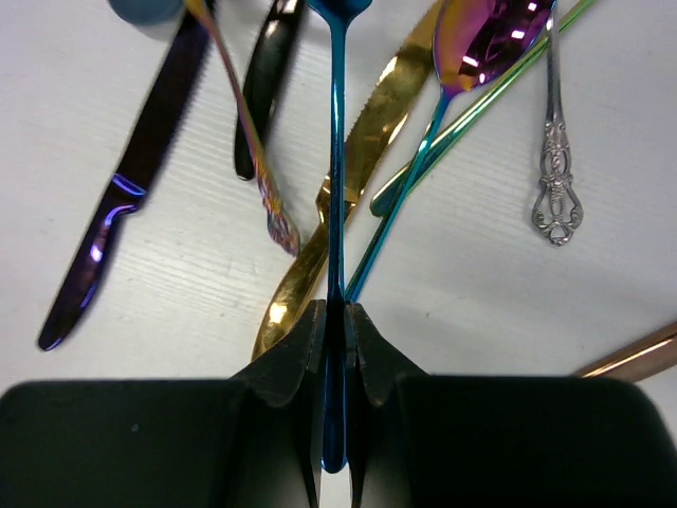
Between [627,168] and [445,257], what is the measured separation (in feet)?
0.280

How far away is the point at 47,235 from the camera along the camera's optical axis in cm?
21.8

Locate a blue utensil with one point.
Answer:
[336,159]

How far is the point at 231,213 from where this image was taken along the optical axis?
0.203 metres

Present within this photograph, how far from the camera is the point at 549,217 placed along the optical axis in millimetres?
185

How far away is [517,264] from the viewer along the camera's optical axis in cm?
19.2

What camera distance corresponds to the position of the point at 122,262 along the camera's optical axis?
216 mm

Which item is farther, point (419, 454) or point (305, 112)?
point (305, 112)

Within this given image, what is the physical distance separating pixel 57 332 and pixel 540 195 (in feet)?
0.841

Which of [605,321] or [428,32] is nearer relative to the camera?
[428,32]

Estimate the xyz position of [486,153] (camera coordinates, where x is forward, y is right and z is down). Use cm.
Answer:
(18.2, 6.6, -4.3)

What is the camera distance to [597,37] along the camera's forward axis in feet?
0.547

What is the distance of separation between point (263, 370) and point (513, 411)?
0.198 feet

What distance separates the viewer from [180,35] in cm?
18.3

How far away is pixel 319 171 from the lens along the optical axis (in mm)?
193

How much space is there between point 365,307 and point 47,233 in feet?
0.562

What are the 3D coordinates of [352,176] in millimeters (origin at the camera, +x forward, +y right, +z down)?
(189, 8, -34)

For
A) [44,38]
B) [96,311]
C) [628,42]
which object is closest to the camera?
[628,42]
